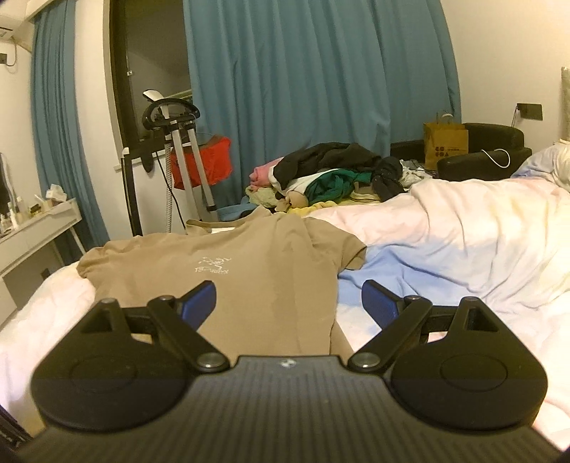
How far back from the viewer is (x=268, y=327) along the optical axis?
30.2 cm

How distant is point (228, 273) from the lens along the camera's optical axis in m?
0.404

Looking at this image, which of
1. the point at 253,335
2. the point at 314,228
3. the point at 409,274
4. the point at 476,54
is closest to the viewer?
the point at 253,335

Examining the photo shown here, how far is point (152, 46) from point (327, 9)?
3.778 feet

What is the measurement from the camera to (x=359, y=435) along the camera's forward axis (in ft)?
0.115

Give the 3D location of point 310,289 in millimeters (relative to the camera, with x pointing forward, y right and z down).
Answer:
(339, 29, 91)

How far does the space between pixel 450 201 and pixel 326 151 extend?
718 mm

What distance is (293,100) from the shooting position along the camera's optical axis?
1361mm

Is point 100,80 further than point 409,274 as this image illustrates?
Yes

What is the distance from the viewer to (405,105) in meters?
1.362

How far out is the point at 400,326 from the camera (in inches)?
2.77

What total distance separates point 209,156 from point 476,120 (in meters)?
1.550

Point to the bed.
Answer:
(463, 232)

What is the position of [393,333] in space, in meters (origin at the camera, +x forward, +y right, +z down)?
(0.067, 0.031, 0.033)

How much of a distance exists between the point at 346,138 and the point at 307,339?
1346 millimetres

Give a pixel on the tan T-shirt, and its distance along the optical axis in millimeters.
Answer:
[249,281], 381 millimeters

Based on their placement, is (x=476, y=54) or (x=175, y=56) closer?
(x=476, y=54)

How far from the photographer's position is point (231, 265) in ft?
1.395

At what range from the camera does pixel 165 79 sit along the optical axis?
1.412 metres
